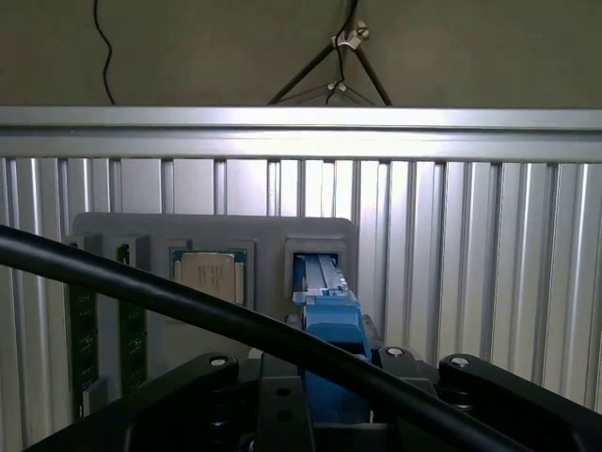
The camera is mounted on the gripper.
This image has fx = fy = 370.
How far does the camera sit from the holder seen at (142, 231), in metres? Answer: around 0.266 m
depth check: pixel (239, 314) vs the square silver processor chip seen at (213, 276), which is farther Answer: the square silver processor chip seen at (213, 276)
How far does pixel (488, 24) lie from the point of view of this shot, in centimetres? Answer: around 107.2 cm
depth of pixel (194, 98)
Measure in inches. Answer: around 42.2 in
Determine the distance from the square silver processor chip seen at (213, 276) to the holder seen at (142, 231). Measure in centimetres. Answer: around 6.4 cm
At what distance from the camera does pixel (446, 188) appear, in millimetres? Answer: around 268 mm
